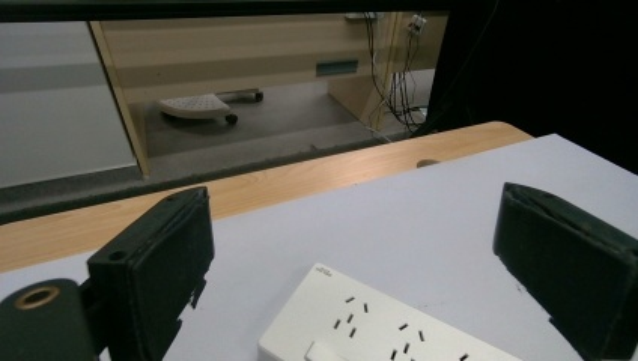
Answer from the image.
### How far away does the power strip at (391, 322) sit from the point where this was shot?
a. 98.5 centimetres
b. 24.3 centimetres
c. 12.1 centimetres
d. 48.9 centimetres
b

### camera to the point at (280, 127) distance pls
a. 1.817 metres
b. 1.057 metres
a

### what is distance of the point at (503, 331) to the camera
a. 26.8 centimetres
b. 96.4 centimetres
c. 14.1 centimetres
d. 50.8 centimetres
a

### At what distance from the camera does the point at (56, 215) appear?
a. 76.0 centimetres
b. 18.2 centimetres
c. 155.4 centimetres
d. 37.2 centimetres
d

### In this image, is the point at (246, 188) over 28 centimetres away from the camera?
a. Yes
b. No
a

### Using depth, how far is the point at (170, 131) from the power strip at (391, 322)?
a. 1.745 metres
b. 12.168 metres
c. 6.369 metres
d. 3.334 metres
a

